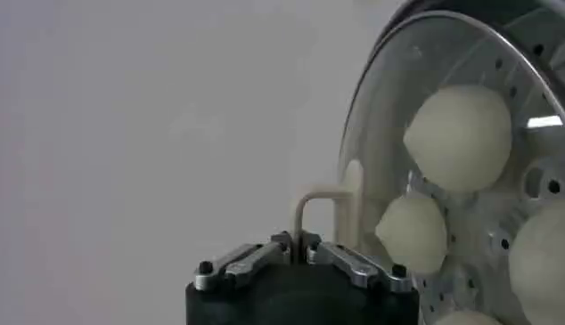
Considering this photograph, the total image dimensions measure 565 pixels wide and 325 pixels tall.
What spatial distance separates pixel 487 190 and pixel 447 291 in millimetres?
98

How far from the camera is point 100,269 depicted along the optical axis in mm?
500

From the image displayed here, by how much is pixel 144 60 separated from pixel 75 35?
11.9cm

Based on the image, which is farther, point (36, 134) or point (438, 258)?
point (36, 134)

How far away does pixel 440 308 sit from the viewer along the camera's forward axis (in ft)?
0.836

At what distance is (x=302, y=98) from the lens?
488 mm

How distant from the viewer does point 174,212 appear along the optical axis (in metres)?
0.498

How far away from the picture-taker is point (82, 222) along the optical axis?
0.494m

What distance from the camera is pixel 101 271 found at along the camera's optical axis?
500 mm

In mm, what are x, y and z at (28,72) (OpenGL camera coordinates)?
(-417, 148, -476)

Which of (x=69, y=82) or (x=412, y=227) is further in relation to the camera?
(x=69, y=82)

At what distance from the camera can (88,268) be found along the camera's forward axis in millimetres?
500

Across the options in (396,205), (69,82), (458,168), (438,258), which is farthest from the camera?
(69,82)

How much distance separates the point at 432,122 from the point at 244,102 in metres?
0.330

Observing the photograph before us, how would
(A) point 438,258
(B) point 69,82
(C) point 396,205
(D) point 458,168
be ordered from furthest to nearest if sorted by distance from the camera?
1. (B) point 69,82
2. (C) point 396,205
3. (A) point 438,258
4. (D) point 458,168

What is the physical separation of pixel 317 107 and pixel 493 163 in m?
0.318

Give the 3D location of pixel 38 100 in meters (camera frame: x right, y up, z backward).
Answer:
(-0.404, 0.103, -0.479)

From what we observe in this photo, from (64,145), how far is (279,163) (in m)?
0.361

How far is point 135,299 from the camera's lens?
0.506 metres

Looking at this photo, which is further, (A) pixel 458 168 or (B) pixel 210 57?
(B) pixel 210 57

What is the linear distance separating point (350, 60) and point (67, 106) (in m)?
0.476

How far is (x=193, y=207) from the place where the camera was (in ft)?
1.633

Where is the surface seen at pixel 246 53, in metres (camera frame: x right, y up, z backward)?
(-0.059, 0.178, -0.481)
